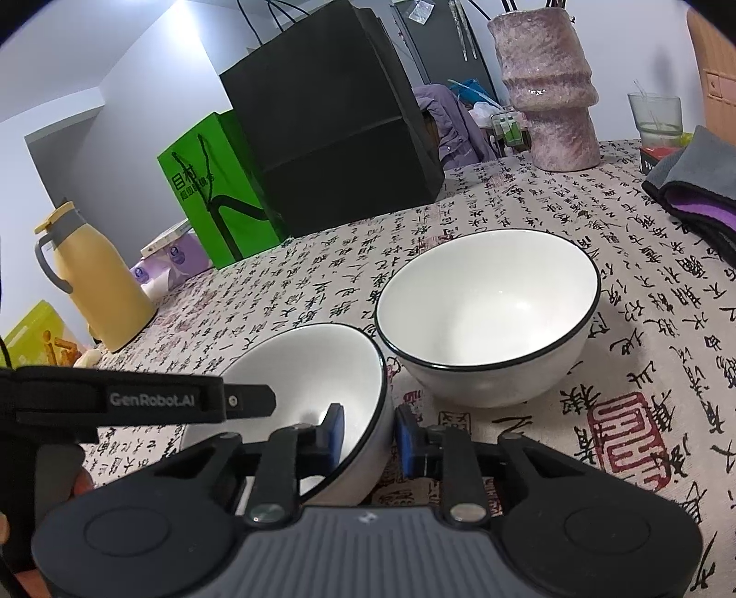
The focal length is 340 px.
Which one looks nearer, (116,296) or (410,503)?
(410,503)

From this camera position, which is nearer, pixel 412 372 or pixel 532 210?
pixel 412 372

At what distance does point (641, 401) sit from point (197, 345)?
0.455m

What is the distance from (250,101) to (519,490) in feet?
1.926

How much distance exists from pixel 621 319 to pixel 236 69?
0.601 metres

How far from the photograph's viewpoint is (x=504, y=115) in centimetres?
153.0

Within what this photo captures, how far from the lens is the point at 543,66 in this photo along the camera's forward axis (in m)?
0.300

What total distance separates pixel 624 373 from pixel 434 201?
0.378m

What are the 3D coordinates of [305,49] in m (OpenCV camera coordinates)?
(-0.089, -0.397, 0.352)

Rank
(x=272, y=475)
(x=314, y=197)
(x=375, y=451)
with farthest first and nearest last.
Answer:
(x=314, y=197) → (x=375, y=451) → (x=272, y=475)

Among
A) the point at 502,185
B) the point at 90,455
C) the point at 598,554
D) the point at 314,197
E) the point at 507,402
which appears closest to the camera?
the point at 598,554

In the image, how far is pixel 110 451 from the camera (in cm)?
29.6

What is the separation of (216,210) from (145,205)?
341.8 centimetres

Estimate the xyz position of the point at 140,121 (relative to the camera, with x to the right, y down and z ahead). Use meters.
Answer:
(-2.275, -2.095, 2.347)

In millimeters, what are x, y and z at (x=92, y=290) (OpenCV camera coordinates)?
(-535, -81, 498)

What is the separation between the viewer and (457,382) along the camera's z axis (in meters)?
0.136

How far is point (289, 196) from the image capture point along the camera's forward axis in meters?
0.526

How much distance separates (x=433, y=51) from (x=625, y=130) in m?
2.342

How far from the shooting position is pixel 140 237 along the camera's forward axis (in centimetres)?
323.0

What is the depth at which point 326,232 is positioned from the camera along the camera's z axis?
0.531m

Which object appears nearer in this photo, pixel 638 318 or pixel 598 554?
pixel 598 554

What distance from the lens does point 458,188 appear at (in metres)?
0.479

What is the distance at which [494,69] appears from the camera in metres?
1.982
